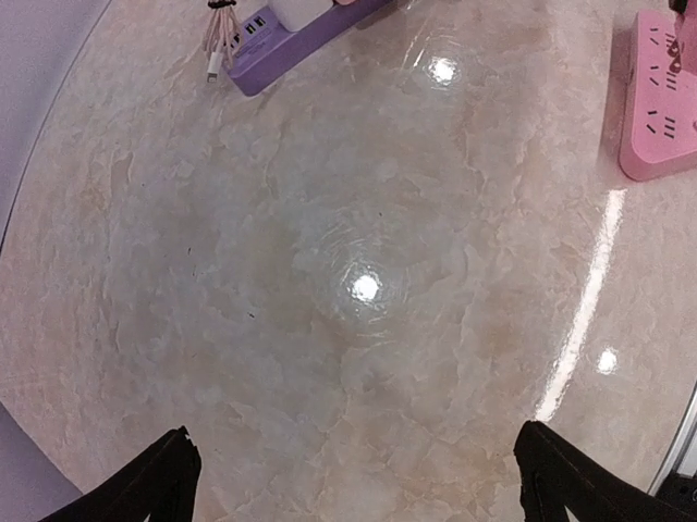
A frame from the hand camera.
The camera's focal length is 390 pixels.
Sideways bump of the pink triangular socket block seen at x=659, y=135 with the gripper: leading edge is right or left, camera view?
right
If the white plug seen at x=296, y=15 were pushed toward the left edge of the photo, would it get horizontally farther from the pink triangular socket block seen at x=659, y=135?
yes
